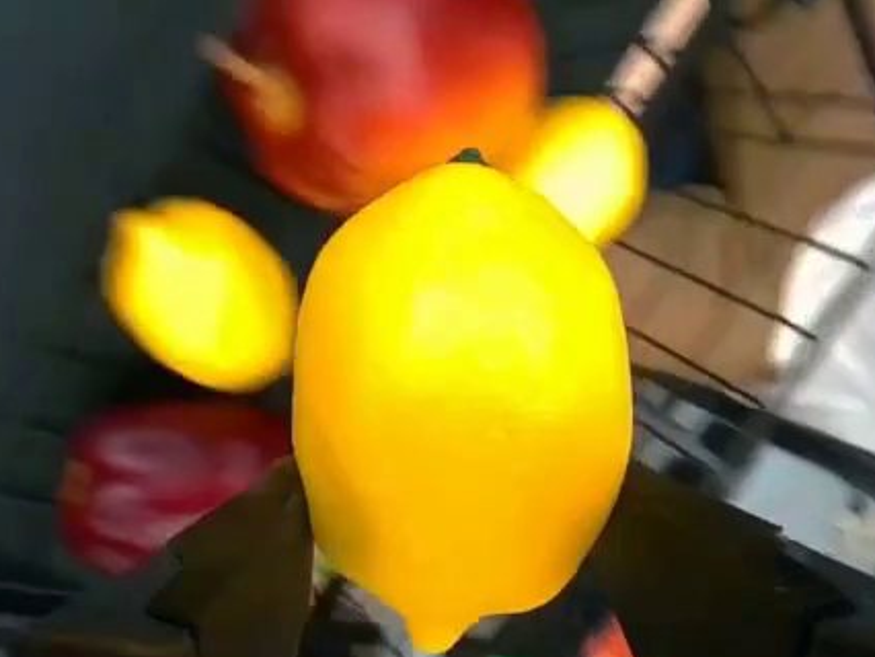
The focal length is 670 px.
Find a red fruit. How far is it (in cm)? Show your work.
Location: (167, 458)
Edges: (62, 528), (241, 404)
Size in the image = sqrt((241 - 62)**2 + (528 - 404)**2) = 218 px
True size ~ 7.2 cm
Distance from the camera = focal length * true size / size in the image = 670 * 7.2 / 218 = 22.1 cm
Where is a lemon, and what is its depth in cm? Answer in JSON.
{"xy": [465, 370], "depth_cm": 8.2}
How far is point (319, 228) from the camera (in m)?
0.25
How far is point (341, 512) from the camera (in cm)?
9.1
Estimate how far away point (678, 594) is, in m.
0.08
